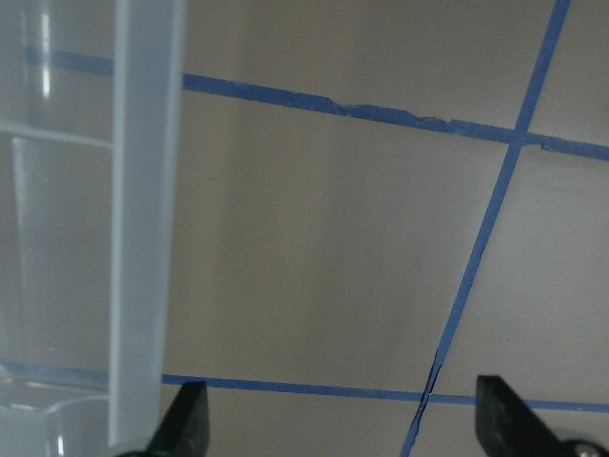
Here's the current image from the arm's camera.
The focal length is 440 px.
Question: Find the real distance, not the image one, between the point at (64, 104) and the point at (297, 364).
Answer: 259 mm

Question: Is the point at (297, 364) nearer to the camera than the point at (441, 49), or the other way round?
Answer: the point at (441, 49)

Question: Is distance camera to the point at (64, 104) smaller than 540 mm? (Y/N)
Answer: Y

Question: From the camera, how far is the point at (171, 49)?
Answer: 268 mm

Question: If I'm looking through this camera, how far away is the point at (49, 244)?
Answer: 310 mm

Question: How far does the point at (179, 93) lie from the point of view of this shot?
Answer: 278 mm

